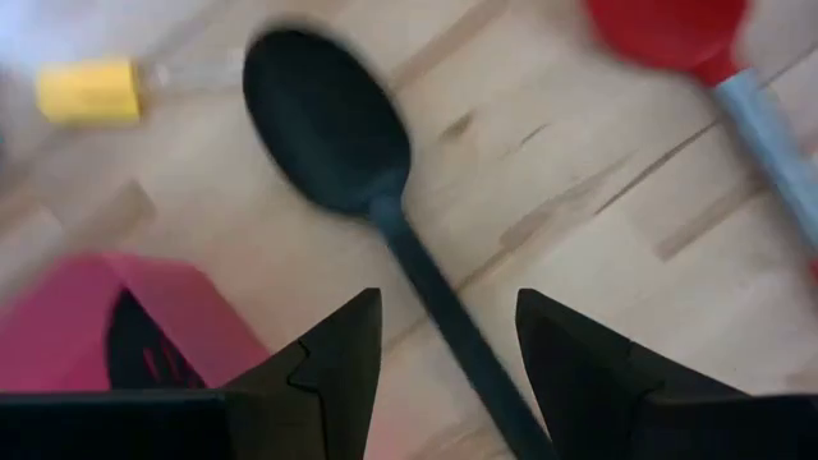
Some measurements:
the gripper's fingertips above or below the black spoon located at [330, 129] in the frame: Below
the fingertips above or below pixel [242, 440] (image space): Above
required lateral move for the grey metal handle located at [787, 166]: Right
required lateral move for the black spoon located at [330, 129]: Left
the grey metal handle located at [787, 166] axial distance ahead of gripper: 11.1 centimetres
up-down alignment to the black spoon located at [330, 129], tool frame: Up by 3.4 centimetres
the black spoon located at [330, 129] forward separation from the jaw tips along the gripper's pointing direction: 11.1 centimetres
